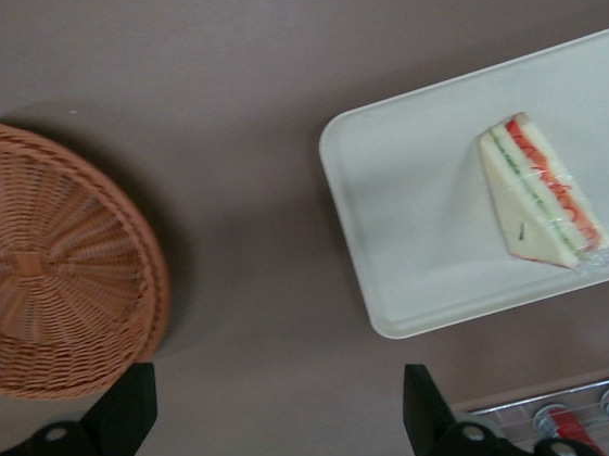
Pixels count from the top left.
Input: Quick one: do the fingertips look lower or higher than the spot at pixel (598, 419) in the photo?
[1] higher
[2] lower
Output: 1
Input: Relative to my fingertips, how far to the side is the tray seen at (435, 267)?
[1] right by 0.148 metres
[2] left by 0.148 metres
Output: 1
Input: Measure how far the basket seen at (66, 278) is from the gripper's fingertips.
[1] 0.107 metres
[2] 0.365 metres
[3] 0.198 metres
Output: 2
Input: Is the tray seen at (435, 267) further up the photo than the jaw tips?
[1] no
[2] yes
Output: 2
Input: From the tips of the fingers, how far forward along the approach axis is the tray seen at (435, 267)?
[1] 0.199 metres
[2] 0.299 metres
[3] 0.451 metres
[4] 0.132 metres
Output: 2
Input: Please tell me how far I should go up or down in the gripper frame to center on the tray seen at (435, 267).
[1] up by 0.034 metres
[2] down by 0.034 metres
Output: 2
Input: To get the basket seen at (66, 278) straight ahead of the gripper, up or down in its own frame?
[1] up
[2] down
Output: 2
